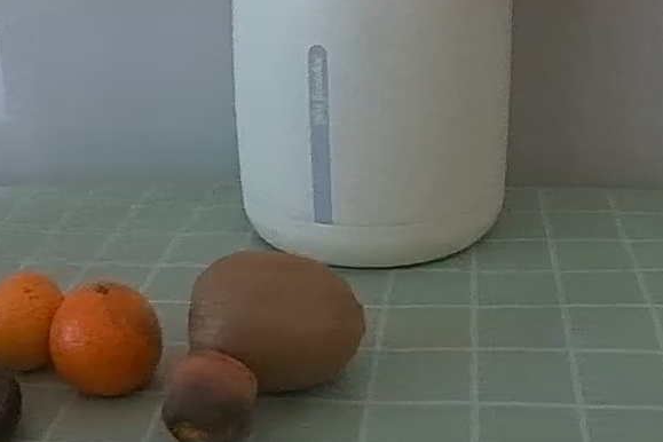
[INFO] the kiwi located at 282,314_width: 61mm.
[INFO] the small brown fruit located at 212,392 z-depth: 262mm.
